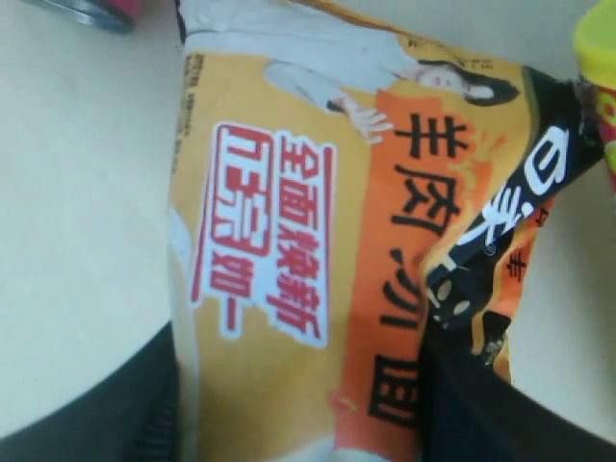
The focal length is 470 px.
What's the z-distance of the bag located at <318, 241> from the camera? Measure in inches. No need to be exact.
I'd say 3 in.
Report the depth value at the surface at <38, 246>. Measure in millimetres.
Close to 178 mm.
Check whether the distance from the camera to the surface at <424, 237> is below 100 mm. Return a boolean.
true
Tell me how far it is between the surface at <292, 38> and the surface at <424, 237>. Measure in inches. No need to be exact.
2 in or so.
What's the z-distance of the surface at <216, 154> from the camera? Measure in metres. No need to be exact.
Close to 0.09 m.
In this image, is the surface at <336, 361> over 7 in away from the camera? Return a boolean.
false
